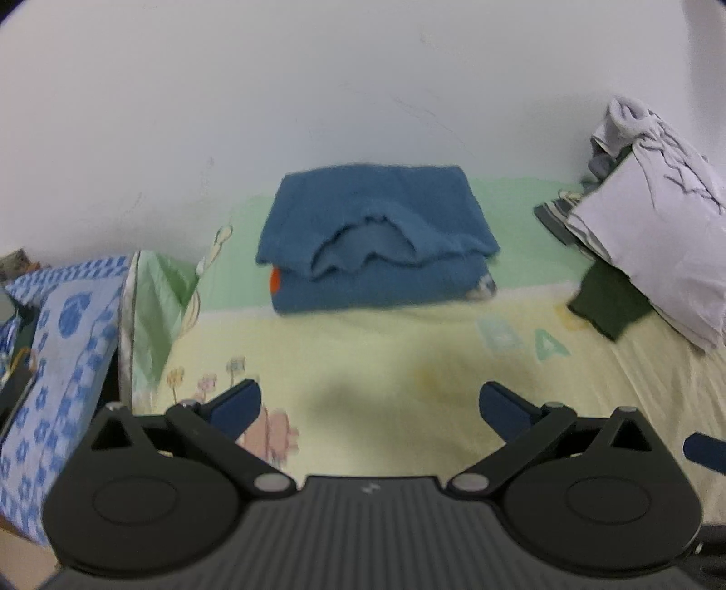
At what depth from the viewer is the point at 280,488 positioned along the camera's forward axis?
0.059 meters

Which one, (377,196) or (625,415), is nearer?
(625,415)

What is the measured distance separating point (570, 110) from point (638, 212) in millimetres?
195

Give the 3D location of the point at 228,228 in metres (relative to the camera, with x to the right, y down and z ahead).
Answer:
(-0.198, -0.103, 0.424)

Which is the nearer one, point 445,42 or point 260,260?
point 260,260

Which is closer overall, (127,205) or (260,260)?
(260,260)

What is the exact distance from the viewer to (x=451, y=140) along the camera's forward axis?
428mm

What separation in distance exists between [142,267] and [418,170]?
1.292 ft

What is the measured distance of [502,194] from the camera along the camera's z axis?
17.49 inches

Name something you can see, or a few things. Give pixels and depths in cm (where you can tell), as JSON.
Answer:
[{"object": "bed sheet", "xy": [408, 363], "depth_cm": 26.8}, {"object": "blue-and-white patterned cloth", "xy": [68, 345]}, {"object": "folded blue garment", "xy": [379, 240], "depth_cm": 28.5}, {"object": "white wall", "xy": [317, 90], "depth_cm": 36.7}]

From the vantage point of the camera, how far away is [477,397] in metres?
0.244

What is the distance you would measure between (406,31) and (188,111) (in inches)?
12.00

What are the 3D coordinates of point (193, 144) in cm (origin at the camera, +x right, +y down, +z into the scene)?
(-25.6, -22.7, 39.2)

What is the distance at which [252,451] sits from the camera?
21.7cm

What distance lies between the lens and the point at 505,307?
30.7 centimetres

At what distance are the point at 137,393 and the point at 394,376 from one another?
327 millimetres

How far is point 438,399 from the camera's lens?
0.803ft

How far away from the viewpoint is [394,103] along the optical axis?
387 millimetres
